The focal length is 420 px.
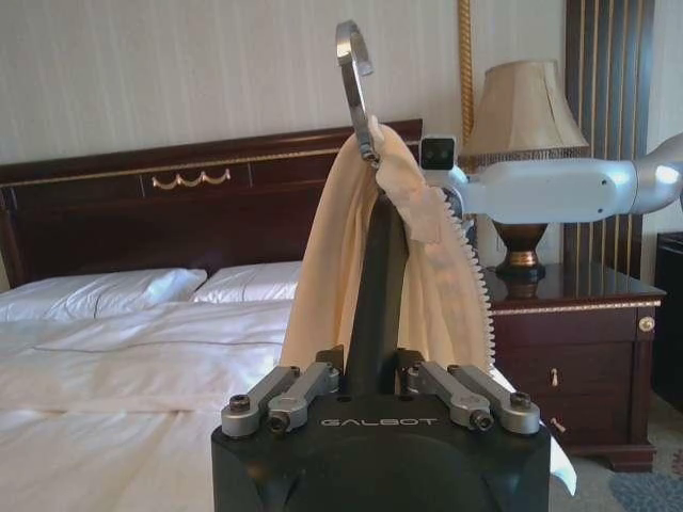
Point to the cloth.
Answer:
[431, 267]

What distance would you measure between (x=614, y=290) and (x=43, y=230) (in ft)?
7.56

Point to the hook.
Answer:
(352, 64)

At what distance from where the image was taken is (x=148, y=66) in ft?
5.76

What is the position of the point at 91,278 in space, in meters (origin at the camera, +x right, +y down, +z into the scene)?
(-1.071, 0.074, 1.773)

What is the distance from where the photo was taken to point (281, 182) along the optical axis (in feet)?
5.75

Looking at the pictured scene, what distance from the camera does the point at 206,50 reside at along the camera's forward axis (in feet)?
5.66

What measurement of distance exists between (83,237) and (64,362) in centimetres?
114.3

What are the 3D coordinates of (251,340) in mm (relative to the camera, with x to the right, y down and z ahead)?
(-208, 179, 950)

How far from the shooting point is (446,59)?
65.06 inches

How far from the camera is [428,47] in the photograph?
1.65m

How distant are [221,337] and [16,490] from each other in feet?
1.45

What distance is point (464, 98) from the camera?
5.497 feet

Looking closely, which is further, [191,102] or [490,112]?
[191,102]

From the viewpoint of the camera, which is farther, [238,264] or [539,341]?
[238,264]

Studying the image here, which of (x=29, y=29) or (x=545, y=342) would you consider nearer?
(x=545, y=342)

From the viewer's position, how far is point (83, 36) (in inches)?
69.05

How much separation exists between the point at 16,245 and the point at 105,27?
1055mm

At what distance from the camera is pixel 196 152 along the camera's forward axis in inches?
69.03
